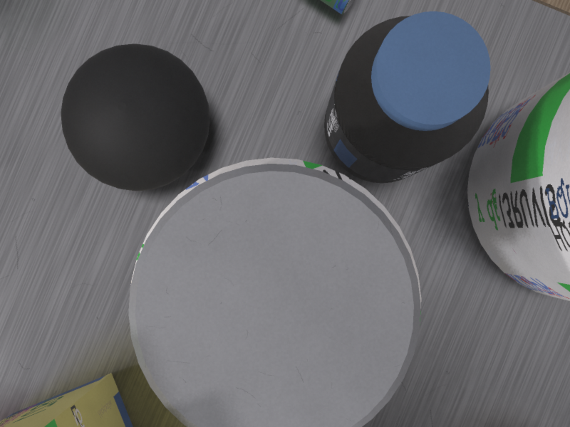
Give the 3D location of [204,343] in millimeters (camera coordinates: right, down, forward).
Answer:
(-20, 32, 201)

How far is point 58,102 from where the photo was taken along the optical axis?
332mm

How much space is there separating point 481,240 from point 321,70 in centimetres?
9.3

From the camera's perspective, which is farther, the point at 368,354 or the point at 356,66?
the point at 356,66

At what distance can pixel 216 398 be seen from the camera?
20.0 centimetres

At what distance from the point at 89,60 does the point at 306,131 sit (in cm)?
9.0

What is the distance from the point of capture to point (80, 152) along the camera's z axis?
11.37 inches

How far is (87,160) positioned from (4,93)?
0.07m

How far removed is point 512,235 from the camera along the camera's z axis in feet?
0.90

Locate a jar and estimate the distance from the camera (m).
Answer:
[275,299], 0.201 m

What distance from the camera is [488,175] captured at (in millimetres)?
293

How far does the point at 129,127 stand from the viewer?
0.913ft

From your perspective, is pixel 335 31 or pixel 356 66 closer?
pixel 356 66

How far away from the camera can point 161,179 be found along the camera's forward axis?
11.64 inches

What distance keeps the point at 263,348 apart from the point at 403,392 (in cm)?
14.4

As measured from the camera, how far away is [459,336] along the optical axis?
330 mm

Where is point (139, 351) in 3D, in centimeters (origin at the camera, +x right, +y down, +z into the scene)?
(-3.6, 3.4, 20.1)

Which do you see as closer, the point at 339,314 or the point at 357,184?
the point at 339,314
